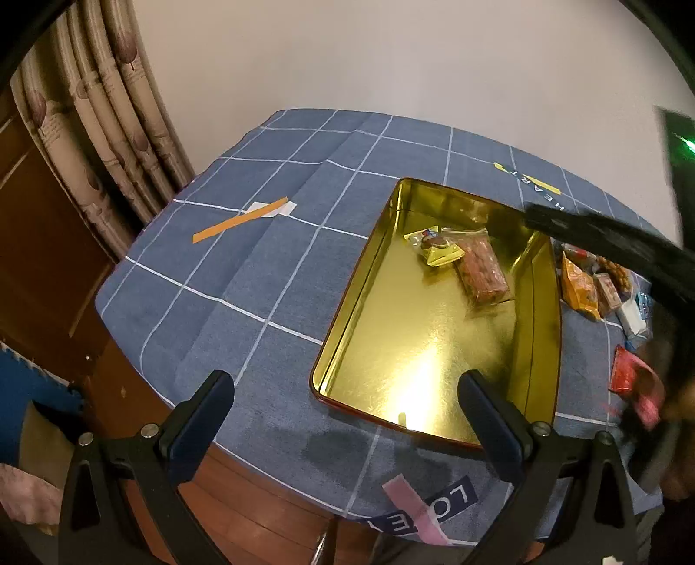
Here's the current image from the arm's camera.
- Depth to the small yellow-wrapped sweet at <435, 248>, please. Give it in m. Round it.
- 0.24 meters
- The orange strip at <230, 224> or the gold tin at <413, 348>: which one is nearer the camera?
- the gold tin
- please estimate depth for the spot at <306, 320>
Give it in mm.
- 237 millimeters
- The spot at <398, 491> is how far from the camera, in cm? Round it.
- 16 centimeters
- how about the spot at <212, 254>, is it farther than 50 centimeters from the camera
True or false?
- false
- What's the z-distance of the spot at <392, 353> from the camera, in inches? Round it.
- 9 inches
